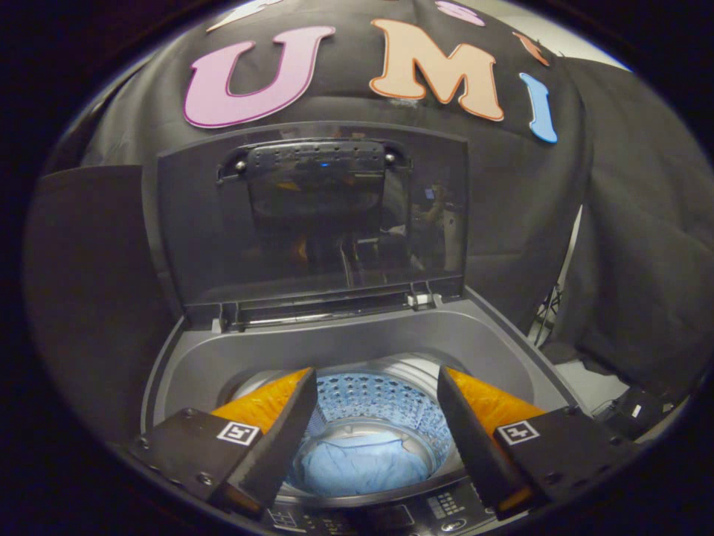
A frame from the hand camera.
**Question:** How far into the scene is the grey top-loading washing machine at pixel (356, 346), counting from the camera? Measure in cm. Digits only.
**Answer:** 26.5

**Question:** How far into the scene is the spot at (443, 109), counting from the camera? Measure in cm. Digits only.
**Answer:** 36.8

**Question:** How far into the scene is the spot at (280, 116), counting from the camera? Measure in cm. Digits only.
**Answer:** 33.2

